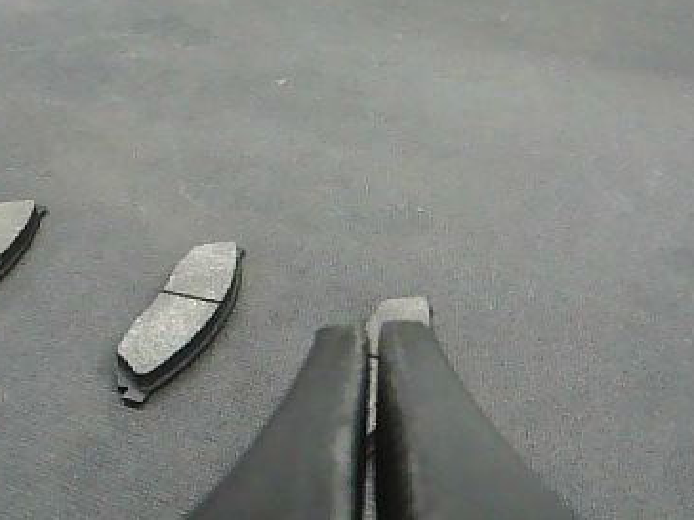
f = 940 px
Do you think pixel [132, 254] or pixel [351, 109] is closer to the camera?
That's pixel [132, 254].
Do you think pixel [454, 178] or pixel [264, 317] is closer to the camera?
That's pixel [264, 317].
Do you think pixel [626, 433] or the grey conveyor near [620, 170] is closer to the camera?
That's pixel [626, 433].
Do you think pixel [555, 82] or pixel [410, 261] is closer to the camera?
That's pixel [410, 261].
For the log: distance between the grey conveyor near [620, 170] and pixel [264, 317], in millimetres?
approx 261 mm
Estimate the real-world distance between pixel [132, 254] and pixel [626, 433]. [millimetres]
I'd say 273 mm.
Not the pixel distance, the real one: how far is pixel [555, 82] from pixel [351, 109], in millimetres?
Approximately 162 mm.
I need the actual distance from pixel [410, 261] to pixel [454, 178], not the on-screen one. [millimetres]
It's about 90 mm.
